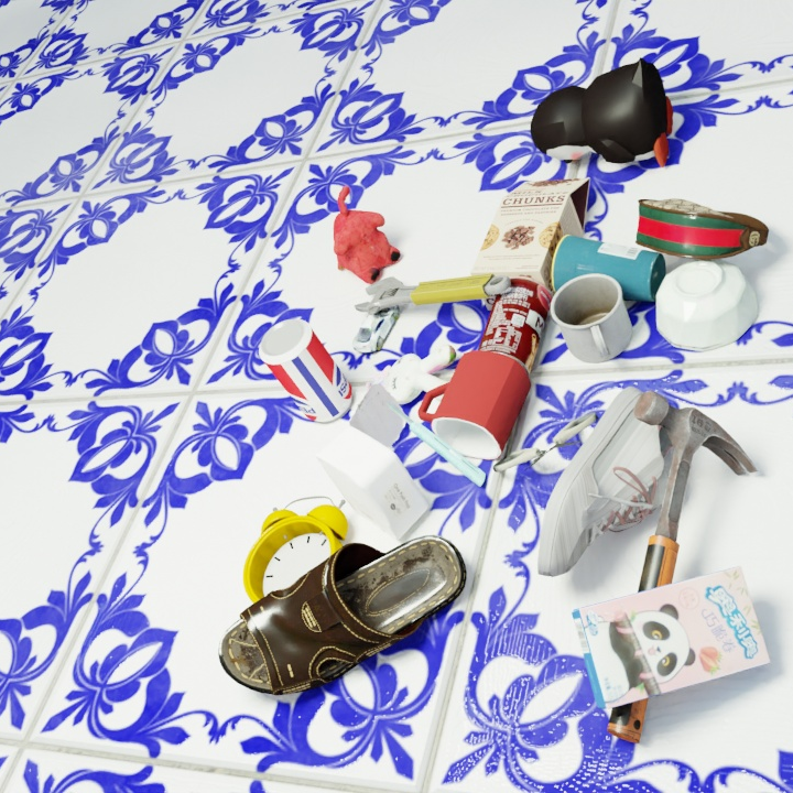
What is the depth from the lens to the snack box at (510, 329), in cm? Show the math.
Edges: (530, 279), (507, 355)
True span across the line of sight ≈ 9.5 cm
Span in pixels = √((530 - 507)² + (355 - 279)²) = 79 px
Focal length ≈ 1010 px
Depth = focal length × true span / span in pixels = 1010 × 9.5 / 79 = 121.5 cm
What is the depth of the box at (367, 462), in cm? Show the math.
Edges: (332, 439), (427, 511)
True span across the line of sight ≈ 13.6 cm
Span in pixels = √((427 - 332)² + (511 - 439)²) = 119 px
Depth = focal length × true span / span in pixels = 1010 × 13.6 / 119 = 115.4 cm
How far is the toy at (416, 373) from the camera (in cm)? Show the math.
Edges: (387, 391), (456, 349)
True span across the line of sight ≈ 10.0 cm
Span in pixels = √((456 - 387)² + (391 - 349)²) = 81 px
Depth = focal length × true span / span in pixels = 1010 × 10.0 / 81 = 124.7 cm
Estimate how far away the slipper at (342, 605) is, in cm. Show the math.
Edges: (234, 680), (449, 543)
True span across the line of sight ≈ 25.8 cm
Span in pixels = √((449 - 234)² + (680 - 543)²) = 255 px
Depth = focal length × true span / span in pixels = 1010 × 25.8 / 255 = 102.2 cm
